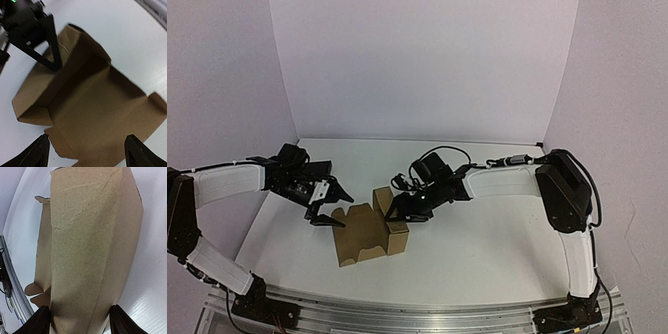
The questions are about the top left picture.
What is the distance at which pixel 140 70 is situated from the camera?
0.636 feet

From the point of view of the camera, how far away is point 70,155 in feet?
0.668

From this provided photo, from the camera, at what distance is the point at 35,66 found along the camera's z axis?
0.189 meters

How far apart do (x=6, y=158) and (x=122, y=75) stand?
0.482 metres

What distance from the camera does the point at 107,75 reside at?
221 mm

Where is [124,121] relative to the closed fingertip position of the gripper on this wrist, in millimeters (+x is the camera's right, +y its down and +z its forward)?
(65, 13, 92)

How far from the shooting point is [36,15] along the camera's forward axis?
14.2 cm

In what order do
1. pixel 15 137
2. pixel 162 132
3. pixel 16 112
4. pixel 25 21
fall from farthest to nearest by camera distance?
pixel 15 137 → pixel 16 112 → pixel 162 132 → pixel 25 21

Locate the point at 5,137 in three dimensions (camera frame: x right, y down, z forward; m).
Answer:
(-0.291, 0.200, 0.342)

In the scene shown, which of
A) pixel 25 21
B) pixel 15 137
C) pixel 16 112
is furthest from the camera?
pixel 15 137

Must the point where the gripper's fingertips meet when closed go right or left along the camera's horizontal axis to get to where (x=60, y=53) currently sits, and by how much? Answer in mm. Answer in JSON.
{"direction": "left", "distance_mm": 36}

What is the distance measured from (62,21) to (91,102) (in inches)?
10.43

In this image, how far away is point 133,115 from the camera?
181mm

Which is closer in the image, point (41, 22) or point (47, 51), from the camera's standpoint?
point (41, 22)

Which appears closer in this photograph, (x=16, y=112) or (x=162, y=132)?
(x=162, y=132)

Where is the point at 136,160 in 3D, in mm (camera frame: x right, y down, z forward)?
(40, 59, 72)

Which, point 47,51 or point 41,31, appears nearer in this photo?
point 41,31

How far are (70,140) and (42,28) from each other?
0.207 metres

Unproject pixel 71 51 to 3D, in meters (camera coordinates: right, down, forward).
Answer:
(-0.018, -0.046, 0.162)

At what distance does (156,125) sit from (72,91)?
6.86 inches

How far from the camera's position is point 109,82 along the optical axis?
0.215 m

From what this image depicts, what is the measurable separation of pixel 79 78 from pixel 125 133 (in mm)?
141

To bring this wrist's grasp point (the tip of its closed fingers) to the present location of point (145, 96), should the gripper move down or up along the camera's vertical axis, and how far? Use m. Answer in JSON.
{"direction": "up", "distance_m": 0.029}

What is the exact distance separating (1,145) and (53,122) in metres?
0.317

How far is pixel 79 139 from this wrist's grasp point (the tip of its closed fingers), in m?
0.133

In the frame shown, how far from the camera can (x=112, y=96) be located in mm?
207

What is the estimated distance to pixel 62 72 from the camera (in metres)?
0.229
